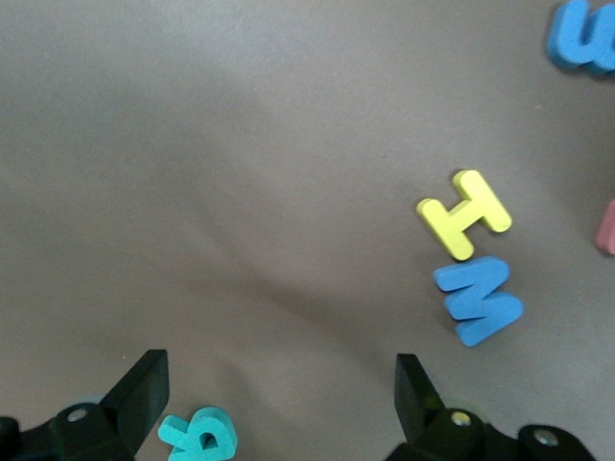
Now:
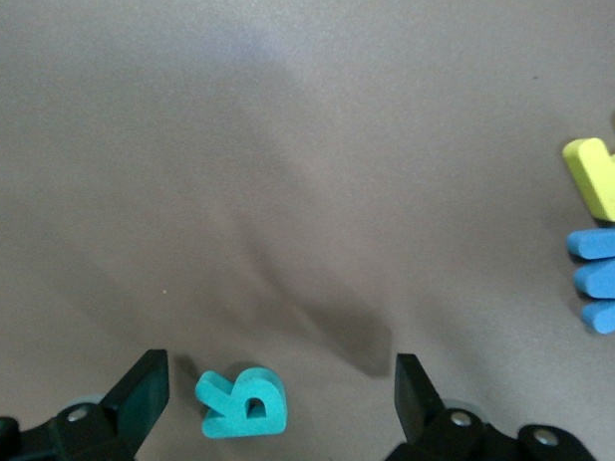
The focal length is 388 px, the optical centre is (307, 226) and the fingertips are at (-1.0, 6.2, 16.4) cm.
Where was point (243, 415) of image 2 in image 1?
[200, 448]
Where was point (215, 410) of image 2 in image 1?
[176, 446]
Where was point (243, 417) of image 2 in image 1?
[200, 449]
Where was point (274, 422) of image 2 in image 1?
[225, 451]
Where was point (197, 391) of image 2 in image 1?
[160, 433]
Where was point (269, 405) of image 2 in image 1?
[220, 438]
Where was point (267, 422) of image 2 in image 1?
[220, 451]
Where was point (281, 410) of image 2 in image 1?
[230, 441]
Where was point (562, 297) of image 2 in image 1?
[437, 321]
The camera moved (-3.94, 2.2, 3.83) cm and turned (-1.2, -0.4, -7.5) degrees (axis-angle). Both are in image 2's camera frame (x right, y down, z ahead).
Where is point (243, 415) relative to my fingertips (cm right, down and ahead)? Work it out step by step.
In image 1: (200, 448)
Lens distortion: small
With the camera's turn undone = (200, 448) rotated by (1.2, 0.4, 7.5) degrees = (177, 422)
Shift in x = 177 − 243 = -66 px
Pixels from centre = 177 − 307 = -130 px
Depth = (focal length × move right − pixels from centre × move ahead) ÷ shift = (388 × (-3.94) − (-130) × 3.83) ÷ (-66) = (-1528.72 − (-497.9)) ÷ (-66) = -1030.82 ÷ (-66) = 15.6 cm
Right of the camera = (x − centre x) × depth ÷ focal length = (243 − 307) × 15.6 ÷ 388 = -2.6 cm
Down from the camera = (y − centre y) × depth ÷ focal length = (415 − 226) × 15.6 ÷ 388 = 7.6 cm
Offset = (right, down, depth) − fingertips = (-2.6, 7.6, 15.6) − (-1.0, 6.2, 16.4) = (-1.6, 1.4, -0.8) cm
If I closed now, would that point be between the fingertips? maybe
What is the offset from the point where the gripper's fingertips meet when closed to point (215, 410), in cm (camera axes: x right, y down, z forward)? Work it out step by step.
In image 1: (176, 446)
Lens distortion: small
With the camera's turn undone = (176, 446) rotated by (1.2, 0.4, 7.5) degrees = (154, 416)
Shift in x = 154 − 215 = -61 px
Pixels from centre = 154 − 307 = -153 px
Depth = (focal length × move right − pixels from centre × move ahead) ÷ shift = (388 × (-3.94) − (-153) × 3.83) ÷ (-61) = (-1528.72 − (-585.99)) ÷ (-61) = -942.73 ÷ (-61) = 15.5 cm
Right of the camera = (x − centre x) × depth ÷ focal length = (215 − 307) × 15.5 ÷ 388 = -3.7 cm
Down from the camera = (y − centre y) × depth ÷ focal length = (410 − 226) × 15.5 ÷ 388 = 7.4 cm
Offset = (right, down, depth) − fingertips = (-3.7, 7.4, 15.5) − (-1.0, 6.2, 16.4) = (-2.7, 1.2, -0.9) cm
If I closed now, would that point be between the fingertips? maybe
